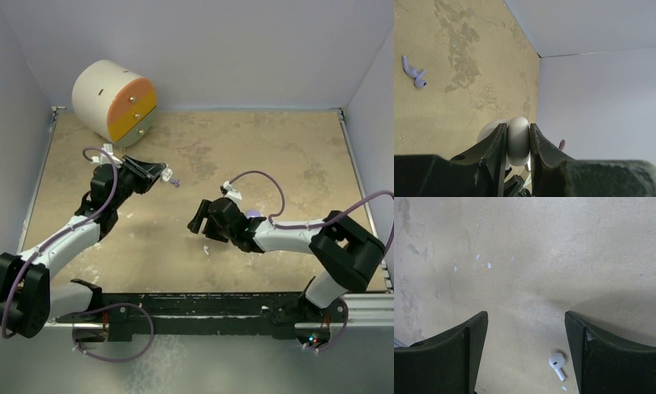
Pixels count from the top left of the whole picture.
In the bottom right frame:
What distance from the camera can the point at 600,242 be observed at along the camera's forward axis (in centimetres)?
12.3

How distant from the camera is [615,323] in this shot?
0.131 meters

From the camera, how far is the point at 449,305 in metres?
0.269

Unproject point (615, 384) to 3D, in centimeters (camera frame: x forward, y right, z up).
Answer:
(7.0, 3.9, -3.8)

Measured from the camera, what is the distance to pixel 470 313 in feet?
0.787

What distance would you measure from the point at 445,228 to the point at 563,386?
0.832ft

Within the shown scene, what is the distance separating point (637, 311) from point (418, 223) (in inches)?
12.72

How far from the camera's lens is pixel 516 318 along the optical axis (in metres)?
0.191

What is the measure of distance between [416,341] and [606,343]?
1.530 feet

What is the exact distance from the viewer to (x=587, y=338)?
97 millimetres

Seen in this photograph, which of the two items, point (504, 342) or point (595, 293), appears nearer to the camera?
point (595, 293)

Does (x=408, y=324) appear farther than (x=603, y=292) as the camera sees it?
Yes

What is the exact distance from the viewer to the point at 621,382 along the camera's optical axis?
0.065 meters

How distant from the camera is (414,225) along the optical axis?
0.879ft

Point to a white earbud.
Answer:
[556, 363]

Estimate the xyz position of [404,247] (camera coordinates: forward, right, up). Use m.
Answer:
(0.308, -0.239, 0.096)

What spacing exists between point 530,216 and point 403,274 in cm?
33.5

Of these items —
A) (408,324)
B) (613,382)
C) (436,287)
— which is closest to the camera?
(613,382)
